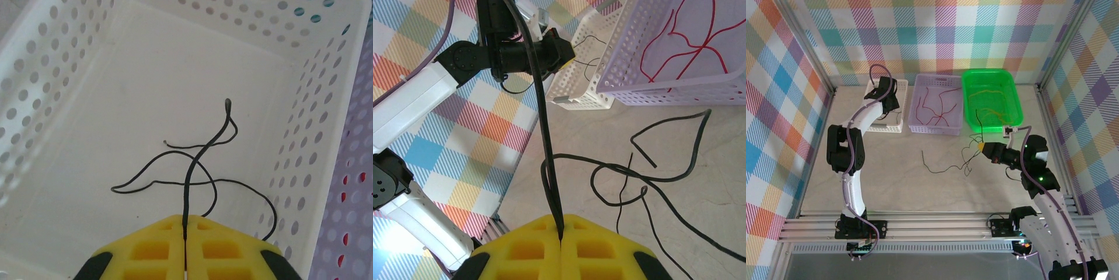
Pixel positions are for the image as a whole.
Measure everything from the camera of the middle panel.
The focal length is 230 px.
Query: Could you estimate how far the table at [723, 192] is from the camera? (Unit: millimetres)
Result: 272 mm
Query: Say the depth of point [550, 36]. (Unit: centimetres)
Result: 44.5 cm
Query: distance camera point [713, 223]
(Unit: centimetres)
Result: 26.7 cm
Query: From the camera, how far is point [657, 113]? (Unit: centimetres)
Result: 40.7 cm
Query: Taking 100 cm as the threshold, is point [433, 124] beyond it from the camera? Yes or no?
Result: no
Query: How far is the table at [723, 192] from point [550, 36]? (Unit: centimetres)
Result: 38.1 cm
